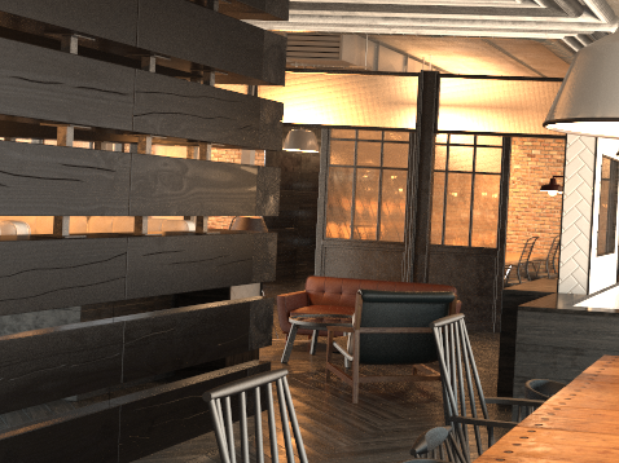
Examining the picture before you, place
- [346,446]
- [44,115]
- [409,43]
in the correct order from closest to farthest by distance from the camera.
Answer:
[44,115] → [346,446] → [409,43]

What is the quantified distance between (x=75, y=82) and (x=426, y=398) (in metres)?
3.87

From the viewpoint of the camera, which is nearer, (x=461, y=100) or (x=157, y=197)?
(x=157, y=197)

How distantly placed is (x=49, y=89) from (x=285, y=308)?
5.86 m

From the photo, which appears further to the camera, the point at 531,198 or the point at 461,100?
the point at 531,198

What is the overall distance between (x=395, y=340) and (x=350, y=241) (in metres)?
4.80

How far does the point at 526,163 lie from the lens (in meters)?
15.5

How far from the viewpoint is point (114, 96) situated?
518cm

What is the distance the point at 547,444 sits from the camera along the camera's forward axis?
292 centimetres

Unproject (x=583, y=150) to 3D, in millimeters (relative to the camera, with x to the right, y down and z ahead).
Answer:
(1905, -577, 7454)

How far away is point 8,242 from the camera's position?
4636 mm

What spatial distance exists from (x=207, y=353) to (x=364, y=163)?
6.71 meters

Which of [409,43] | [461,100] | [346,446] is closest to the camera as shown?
[346,446]

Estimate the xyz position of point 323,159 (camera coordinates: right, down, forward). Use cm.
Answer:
(19, -82, 1269)

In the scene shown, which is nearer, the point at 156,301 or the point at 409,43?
the point at 156,301

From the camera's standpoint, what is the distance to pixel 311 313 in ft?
33.9

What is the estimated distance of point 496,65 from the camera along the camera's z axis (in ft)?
42.3

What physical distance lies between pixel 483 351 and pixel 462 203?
222 centimetres

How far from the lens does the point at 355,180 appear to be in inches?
494

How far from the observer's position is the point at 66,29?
4.89m

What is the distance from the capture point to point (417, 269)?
36.6ft

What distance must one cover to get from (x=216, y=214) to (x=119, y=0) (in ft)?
4.34

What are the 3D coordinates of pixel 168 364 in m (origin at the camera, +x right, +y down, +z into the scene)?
(-0.65, 0.66, 5.72)
